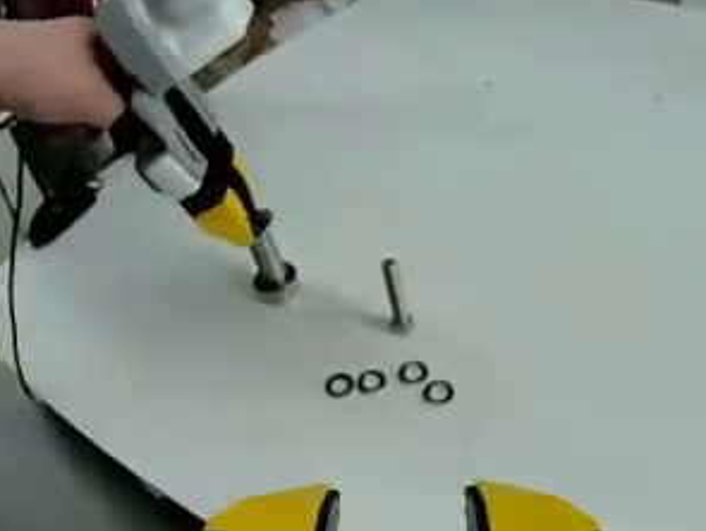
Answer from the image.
Please identify which of the spot at pixel (77, 513) and the spot at pixel (39, 17) is nearest the camera.
=> The spot at pixel (77, 513).
Please identify which of the spot at pixel (209, 206) and the spot at pixel (506, 281) is nearest the camera.
=> The spot at pixel (209, 206).
Please identify which of the spot at pixel (522, 362) and the spot at pixel (104, 264) is nearest the camera.
=> The spot at pixel (522, 362).
Checking: how far is the spot at pixel (104, 264) from the spot at pixel (522, 362), in centimetres?
=> 42.5 cm.
how far is it the spot at pixel (506, 281) to the spot at pixel (594, 49)
(Unit: centimetres)
=> 54.5 cm.
Let me check the distance from the spot at pixel (77, 513) to the spot at pixel (39, 17). (Unit: centimetres)
=> 86.5 cm.
From this vantage point, how far off is the spot at pixel (594, 49), in centimetres?
=> 68.2 cm.
